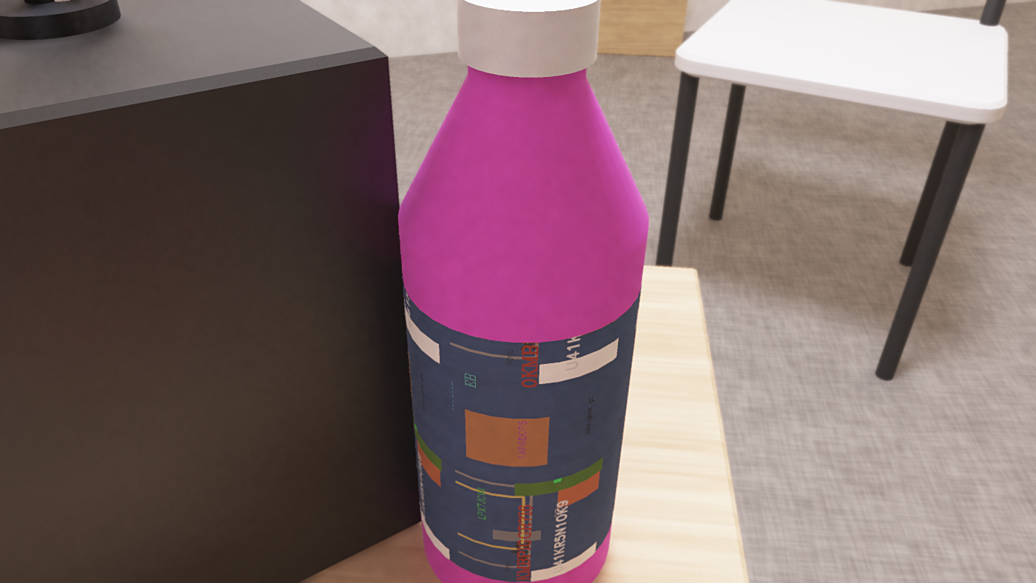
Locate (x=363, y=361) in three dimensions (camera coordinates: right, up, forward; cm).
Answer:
(-4.1, -1.9, 21.6)

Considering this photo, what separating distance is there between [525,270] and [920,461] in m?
1.15

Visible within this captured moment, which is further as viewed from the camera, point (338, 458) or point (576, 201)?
point (338, 458)

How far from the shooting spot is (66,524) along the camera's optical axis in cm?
18.8

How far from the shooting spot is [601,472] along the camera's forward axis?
0.716 ft

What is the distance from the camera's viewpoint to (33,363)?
16.5 centimetres

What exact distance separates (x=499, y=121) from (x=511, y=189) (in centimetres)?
1.4

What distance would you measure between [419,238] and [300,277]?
33 millimetres

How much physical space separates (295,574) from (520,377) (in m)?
0.11

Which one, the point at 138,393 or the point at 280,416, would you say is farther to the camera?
the point at 280,416

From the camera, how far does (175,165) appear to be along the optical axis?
16.2 cm

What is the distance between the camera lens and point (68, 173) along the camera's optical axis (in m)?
0.15

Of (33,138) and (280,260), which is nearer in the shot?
(33,138)

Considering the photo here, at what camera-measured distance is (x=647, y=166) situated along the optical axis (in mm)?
1909

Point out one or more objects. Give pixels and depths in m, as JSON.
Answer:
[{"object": "bottle", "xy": [522, 302], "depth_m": 0.175}]

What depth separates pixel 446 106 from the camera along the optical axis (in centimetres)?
220.3

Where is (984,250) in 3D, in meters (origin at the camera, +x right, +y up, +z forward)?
(0.935, 0.082, 1.617)

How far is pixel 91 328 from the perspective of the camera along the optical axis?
0.17 meters
